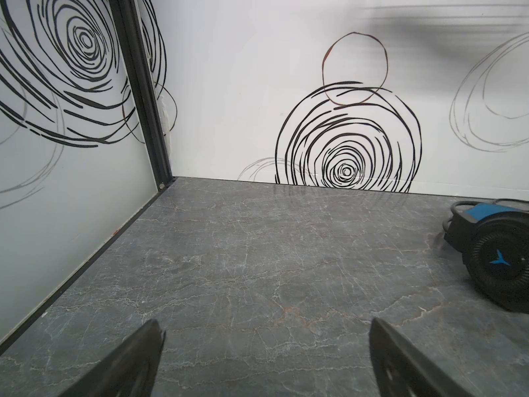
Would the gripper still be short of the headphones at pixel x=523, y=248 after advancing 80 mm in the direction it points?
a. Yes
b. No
a
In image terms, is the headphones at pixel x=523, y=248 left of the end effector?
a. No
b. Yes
a
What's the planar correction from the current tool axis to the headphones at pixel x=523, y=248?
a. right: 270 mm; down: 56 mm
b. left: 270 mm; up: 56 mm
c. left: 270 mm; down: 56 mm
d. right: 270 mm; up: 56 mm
a
